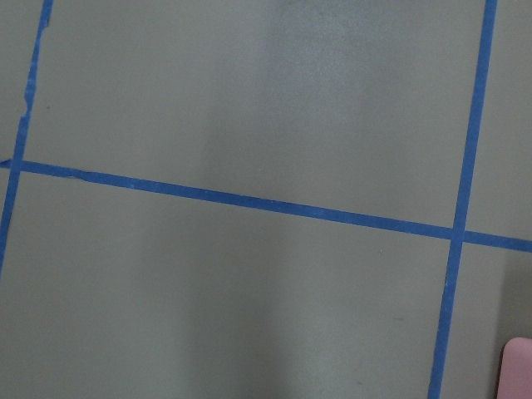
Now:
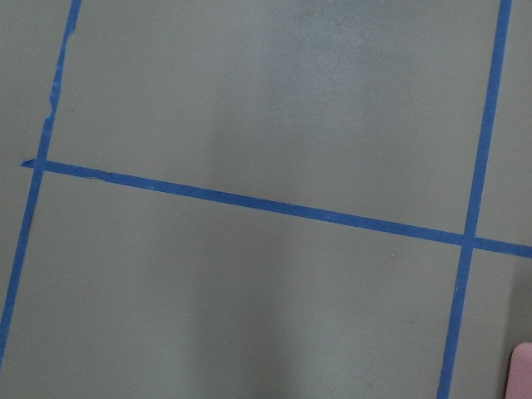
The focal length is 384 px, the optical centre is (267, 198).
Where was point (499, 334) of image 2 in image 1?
[490, 329]
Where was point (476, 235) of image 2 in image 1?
[466, 229]
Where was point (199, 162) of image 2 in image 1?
[181, 159]
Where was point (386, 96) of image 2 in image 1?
[371, 87]
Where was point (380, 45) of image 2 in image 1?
[364, 34]
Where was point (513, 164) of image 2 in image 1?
[502, 154]
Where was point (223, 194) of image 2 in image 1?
[205, 191]
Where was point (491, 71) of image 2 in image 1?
[479, 59]
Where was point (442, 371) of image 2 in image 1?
[433, 368]
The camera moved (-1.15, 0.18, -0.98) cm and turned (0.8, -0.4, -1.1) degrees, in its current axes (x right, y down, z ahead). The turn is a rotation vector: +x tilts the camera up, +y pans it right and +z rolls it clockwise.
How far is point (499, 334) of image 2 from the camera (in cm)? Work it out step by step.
Match in image 1: (490, 329)
Lens distortion: small
Corrected for the turn = (490, 329) rotated by (-0.8, 0.4, 1.1) degrees = (492, 340)
Disparity in x = 492 − 499 = -7 px, too small to triangulate
Estimated depth ≈ 32.8 cm
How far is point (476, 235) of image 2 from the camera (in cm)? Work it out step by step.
Match in image 1: (466, 229)
Lens distortion: small
Corrected for the turn = (466, 229) rotated by (-0.8, 0.4, 1.1) degrees = (469, 238)
Disparity in x = 469 − 476 = -7 px, too small to triangulate
Estimated depth ≈ 33.4 cm
